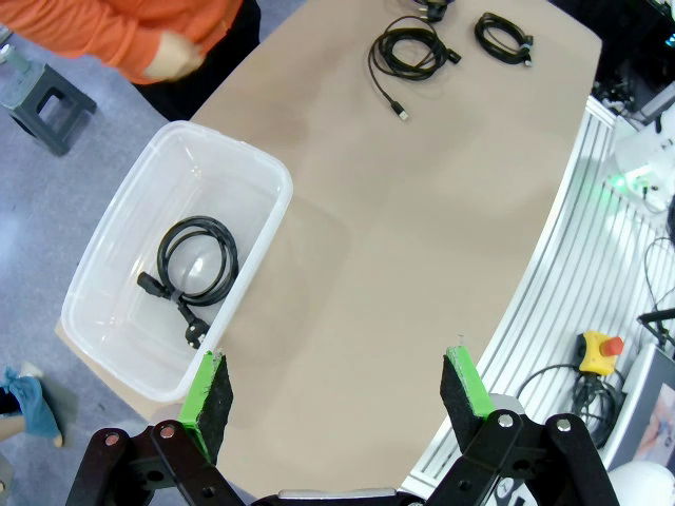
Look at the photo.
From the viewpoint of this photo, the point at (x=79, y=84) is 64.3 in away.
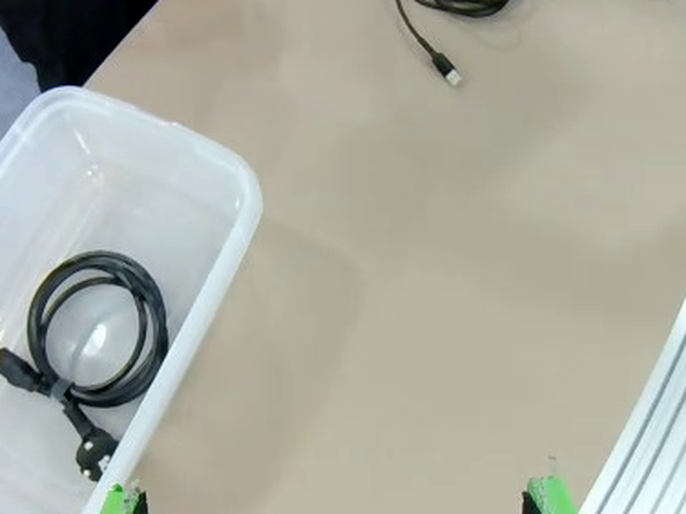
From the viewpoint of this photo, the point at (x=674, y=26) is 26.2 in away.
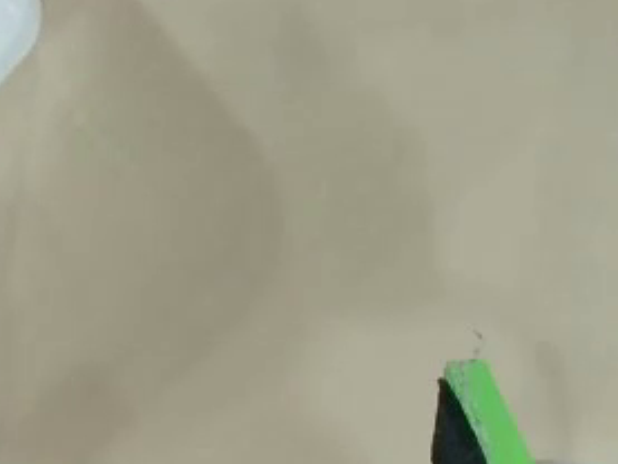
From the viewpoint of this photo, the point at (x=449, y=262) is 9.7 in away.
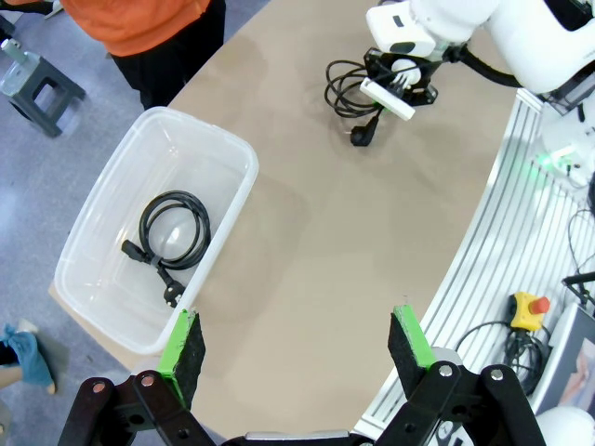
From the viewpoint of this photo, the red emergency stop button near (x=526, y=309) is 24.2 in away.
